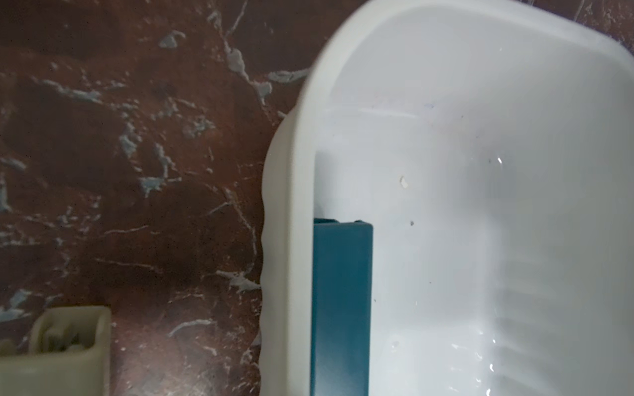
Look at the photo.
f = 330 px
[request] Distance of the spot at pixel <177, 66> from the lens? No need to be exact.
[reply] Approximately 124 millimeters.
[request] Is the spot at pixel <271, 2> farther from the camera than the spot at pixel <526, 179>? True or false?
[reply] false
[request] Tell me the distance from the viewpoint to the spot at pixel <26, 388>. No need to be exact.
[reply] About 75 millimeters from the camera.
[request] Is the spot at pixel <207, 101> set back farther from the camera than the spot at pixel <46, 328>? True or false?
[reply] true
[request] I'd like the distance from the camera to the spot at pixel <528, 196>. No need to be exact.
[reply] The depth is 184 millimeters.
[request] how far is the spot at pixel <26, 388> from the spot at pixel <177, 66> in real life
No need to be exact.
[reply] 105 millimeters
